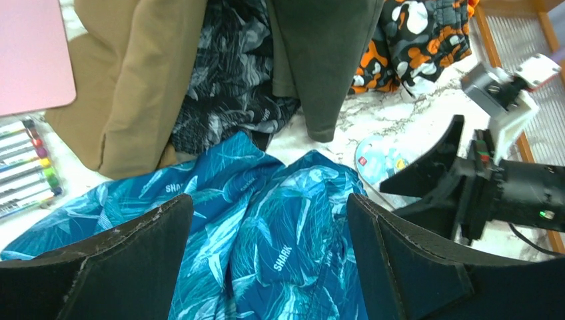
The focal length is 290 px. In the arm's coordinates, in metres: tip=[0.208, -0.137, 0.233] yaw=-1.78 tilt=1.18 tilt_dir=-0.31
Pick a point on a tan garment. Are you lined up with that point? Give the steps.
Tan garment: pixel (134, 55)
Going straight down, the gripper lands at: (239, 226)
Gap right in the image ≈ -0.088 m
Gap up in the image ≈ 0.100 m
Image right, in the arm's axes = (cos(yaw), sin(yaw)) = (cos(-1.78), sin(-1.78)) = (-0.208, -0.978)
Image up, in the arm's axes = (-sin(yaw), cos(yaw)) = (0.978, -0.208)
Move = gap right × image right + gap up × image up = -0.088 × (-0.208, -0.978) + 0.100 × (0.978, -0.208) = (0.116, 0.065) m
Goal = tip + move = (0.208, -0.137) + (0.116, 0.065) = (0.324, -0.072) m
Length of the move = √(0.116² + 0.065²) = 0.133 m
Lined up (within 0.02 m)? 0.133 ≥ 0.02, so no
